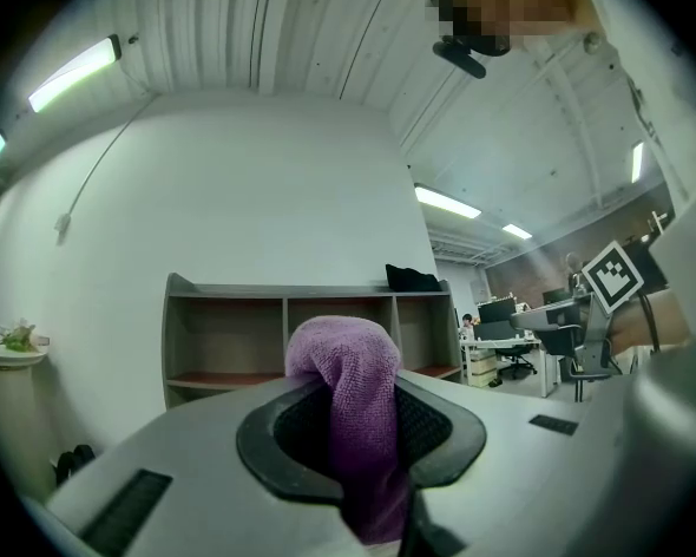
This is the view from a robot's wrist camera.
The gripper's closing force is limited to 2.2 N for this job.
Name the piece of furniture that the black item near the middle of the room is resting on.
The grey shelf unit
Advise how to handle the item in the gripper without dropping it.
Keep a steady, moderate grip on the folded fabric and move it smoothly so it doesn't slip out.
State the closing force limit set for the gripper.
The closing force limit is 2.2 N.
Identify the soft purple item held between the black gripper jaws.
It is a piece of fabric that looks like a towel.
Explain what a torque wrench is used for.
A torque wrench is used to tighten a bolt or nut to a specific torque.
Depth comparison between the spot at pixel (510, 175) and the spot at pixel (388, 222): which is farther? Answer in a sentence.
Depth comparison of the spot at pixel (510, 175) and the spot at pixel (388, 222): the farther is the spot at pixel (510, 175).
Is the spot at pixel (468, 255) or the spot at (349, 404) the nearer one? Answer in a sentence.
Of the two, the spot at pixel (468, 255) and the spot at (349, 404), the one nearest the camera is the spot at (349, 404).
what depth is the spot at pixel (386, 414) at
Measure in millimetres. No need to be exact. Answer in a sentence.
Seen from the camera, the spot at pixel (386, 414) lies at a depth of 77mm.
